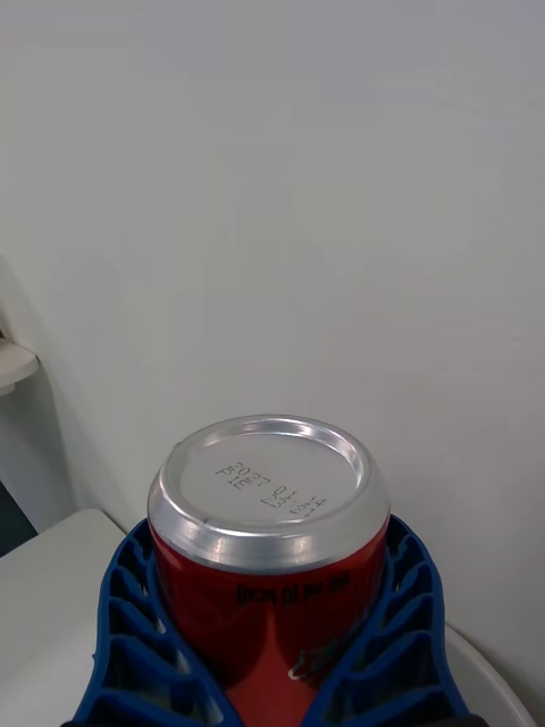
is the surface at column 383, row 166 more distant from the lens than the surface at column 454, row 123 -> yes
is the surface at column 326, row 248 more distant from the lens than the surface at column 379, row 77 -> yes
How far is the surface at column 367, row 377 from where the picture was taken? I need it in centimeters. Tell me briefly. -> Approximately 20.9 centimeters.
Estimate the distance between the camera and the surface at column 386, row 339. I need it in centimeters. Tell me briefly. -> 19.2 centimeters from the camera.
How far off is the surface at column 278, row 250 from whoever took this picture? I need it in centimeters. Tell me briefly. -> Close to 21.9 centimeters.
